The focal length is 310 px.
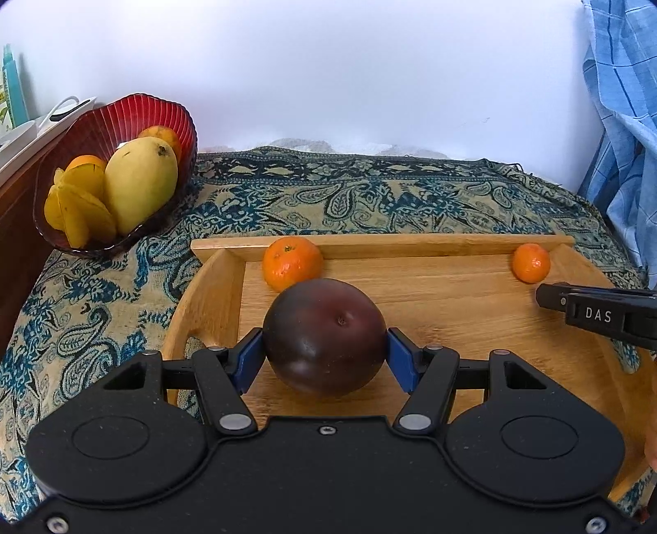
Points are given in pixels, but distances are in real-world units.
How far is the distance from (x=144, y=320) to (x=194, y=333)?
0.208 ft

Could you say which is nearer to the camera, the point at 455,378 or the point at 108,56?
the point at 455,378

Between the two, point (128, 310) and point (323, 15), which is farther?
point (323, 15)

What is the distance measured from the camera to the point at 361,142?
471mm

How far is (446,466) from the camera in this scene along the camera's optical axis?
0.045 meters

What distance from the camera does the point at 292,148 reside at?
1.463 feet

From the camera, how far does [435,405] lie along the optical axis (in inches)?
2.60

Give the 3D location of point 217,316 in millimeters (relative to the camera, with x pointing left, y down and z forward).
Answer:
(70, 36, 184)

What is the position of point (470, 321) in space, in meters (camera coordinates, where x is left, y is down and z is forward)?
(-0.105, 0.046, 0.204)

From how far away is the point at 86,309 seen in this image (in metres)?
0.208

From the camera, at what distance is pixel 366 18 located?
0.343 meters

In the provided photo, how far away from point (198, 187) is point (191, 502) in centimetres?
34.8

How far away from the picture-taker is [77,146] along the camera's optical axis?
276mm

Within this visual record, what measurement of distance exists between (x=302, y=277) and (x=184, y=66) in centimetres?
41.3

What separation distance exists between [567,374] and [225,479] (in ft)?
0.798

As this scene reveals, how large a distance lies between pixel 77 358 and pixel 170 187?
0.578 feet

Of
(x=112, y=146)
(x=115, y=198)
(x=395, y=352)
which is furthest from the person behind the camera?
(x=112, y=146)

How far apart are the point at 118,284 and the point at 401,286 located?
0.242 metres

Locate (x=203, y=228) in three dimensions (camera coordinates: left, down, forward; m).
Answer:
(0.118, -0.030, 0.277)

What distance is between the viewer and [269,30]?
1.149ft

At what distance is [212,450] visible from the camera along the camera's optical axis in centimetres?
5.0

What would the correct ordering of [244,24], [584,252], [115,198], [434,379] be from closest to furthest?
[434,379]
[115,198]
[584,252]
[244,24]

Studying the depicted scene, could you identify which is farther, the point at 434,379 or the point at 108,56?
the point at 108,56
